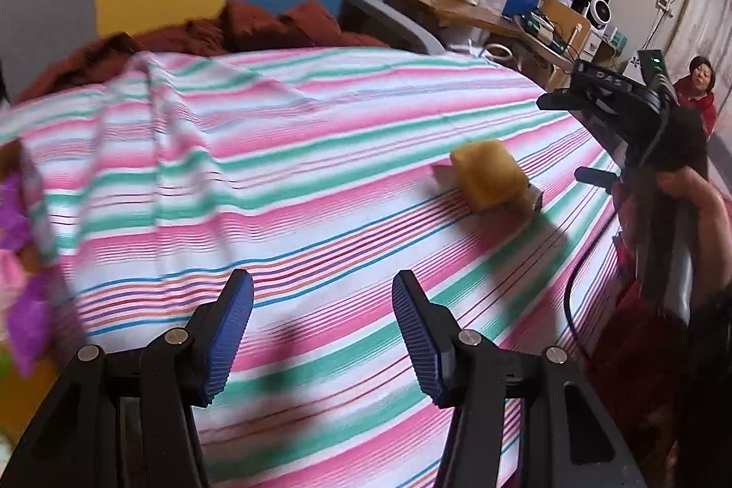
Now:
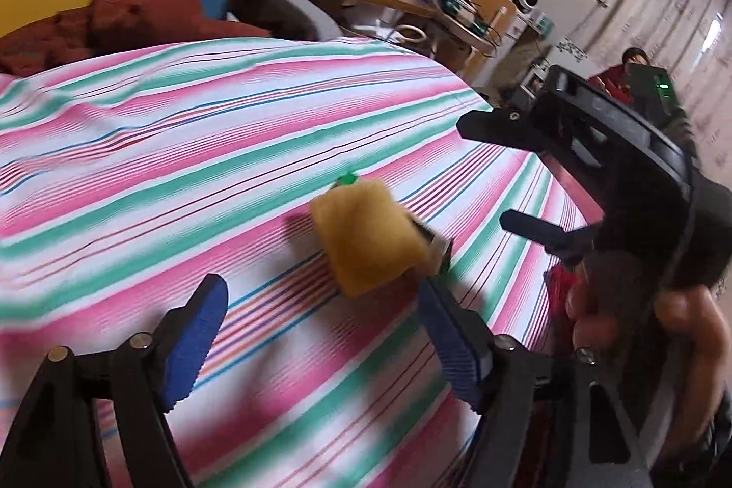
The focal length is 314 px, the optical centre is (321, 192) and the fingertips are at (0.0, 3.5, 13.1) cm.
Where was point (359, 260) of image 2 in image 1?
[487, 184]
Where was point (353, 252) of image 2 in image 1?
[483, 179]
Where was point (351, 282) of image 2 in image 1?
[482, 199]
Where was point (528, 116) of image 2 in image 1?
[571, 90]
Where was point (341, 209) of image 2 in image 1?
[473, 154]
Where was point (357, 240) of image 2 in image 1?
[485, 172]
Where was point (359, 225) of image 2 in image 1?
[486, 163]
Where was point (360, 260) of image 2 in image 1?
[488, 184]
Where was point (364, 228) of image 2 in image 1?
[489, 165]
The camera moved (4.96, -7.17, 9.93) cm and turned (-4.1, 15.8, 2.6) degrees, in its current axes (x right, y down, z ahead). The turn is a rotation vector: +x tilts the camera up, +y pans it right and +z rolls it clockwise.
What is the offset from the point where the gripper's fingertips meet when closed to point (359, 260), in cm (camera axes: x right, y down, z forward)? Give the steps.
Match in image 1: (487, 184)
Lens distortion: significant, but it mostly cancels in the depth
Without the rotation = (487, 184) rotated by (4.1, -15.8, -2.6) degrees = (388, 158)
Parallax in y = 158 − 260 = -102 px
Pixels from centre = 158 − 192 = -34 px
Depth = (focal length × move down − pixels from centre × move ahead) ÷ parallax = (314 × (-7.17) − (-34) × 9.93) ÷ (-102) = (-2251.38 − (-337.62)) ÷ (-102) = -1913.76 ÷ (-102) = 18.8 cm
Right of the camera ≈ 2.3 cm
Down from the camera ≈ 4.2 cm
From the fingertips = (right, down, depth) − fingertips = (2.3, 4.2, 18.8) − (0.0, 3.5, 13.1) = (2.3, 0.7, 5.7) cm
Is that point where the fingertips would close? no
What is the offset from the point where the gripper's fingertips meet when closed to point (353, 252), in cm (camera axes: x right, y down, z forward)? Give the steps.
Match in image 1: (483, 179)
Lens distortion: significant, but it mostly cancels in the depth
Without the rotation = (483, 179) rotated by (4.1, -15.8, -2.6) degrees = (384, 154)
Parallax in y = 154 − 252 = -98 px
Pixels from centre = 154 − 192 = -38 px
Depth = (focal length × move down − pixels from centre × move ahead) ÷ parallax = (314 × (-7.17) − (-38) × 9.93) ÷ (-98) = (-2251.38 − (-377.34)) ÷ (-98) = -1874.04 ÷ (-98) = 19.1 cm
Right of the camera ≈ 2.0 cm
Down from the camera ≈ 3.8 cm
From the fingertips = (right, down, depth) − fingertips = (2.0, 3.8, 19.1) − (0.0, 3.5, 13.1) = (2.0, 0.3, 6.0) cm
Is that point where the fingertips would close? no
